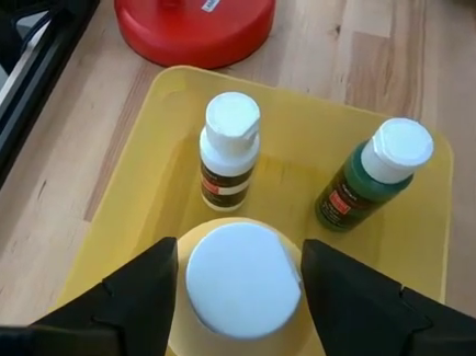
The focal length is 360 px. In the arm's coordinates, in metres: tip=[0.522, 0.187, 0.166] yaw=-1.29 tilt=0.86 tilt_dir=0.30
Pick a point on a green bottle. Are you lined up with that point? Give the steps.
Green bottle: at (373, 176)
Going straight down, the gripper lands at: (241, 262)
Error right in the picture ≈ 0.073 m
Error up in the picture ≈ 0.063 m
Picture right, in the arm's axes = (cos(yaw), sin(yaw)) = (cos(-1.29), sin(-1.29)) = (0.277, -0.961)
Picture up, in the arm's axes = (-sin(yaw), cos(yaw)) = (0.961, 0.277)
Move = error right · picture right + error up · picture up = 0.073 · (0.277, -0.961) + 0.063 · (0.961, 0.277) = (0.081, -0.053) m
Goal = tip + move = (0.522, 0.187) + (0.081, -0.053) = (0.603, 0.134) m
Length of the move = √(0.081² + (-0.053)²) = 0.097 m
Lined up (within 0.02 m)? 0.097 ≥ 0.02, so no
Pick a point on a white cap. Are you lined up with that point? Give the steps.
White cap: at (397, 151)
Going straight down, the gripper lands at: (241, 262)
Error right in the picture ≈ 0.078 m
Error up in the picture ≈ 0.065 m
Picture right, in the arm's axes = (cos(yaw), sin(yaw)) = (cos(-1.29), sin(-1.29)) = (0.277, -0.961)
Picture up, in the arm's axes = (-sin(yaw), cos(yaw)) = (0.961, 0.277)
Move = error right · picture right + error up · picture up = 0.078 · (0.277, -0.961) + 0.065 · (0.961, 0.277) = (0.084, -0.057) m
Goal = tip + move = (0.522, 0.187) + (0.084, -0.057) = (0.606, 0.130) m
Length of the move = √(0.084² + (-0.057)²) = 0.102 m
Lined up (within 0.02 m)? 0.102 ≥ 0.02, so no
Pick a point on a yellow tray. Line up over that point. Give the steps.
Yellow tray: at (151, 209)
Going straight down, the gripper lands at: (241, 262)
Error right in the picture ≈ -0.055 m
Error up in the picture ≈ 0.086 m
Picture right, in the arm's axes = (cos(yaw), sin(yaw)) = (cos(-1.29), sin(-1.29)) = (0.277, -0.961)
Picture up, in the arm's axes = (-sin(yaw), cos(yaw)) = (0.961, 0.277)
Move = error right · picture right + error up · picture up = -0.055 · (0.277, -0.961) + 0.086 · (0.961, 0.277) = (0.067, 0.077) m
Goal = tip + move = (0.522, 0.187) + (0.067, 0.077) = (0.589, 0.264) m
Length of the move = √(0.067² + 0.077²) = 0.102 m
Lined up before the move (within 0.02 m)? 0.102 ≥ 0.02, so no
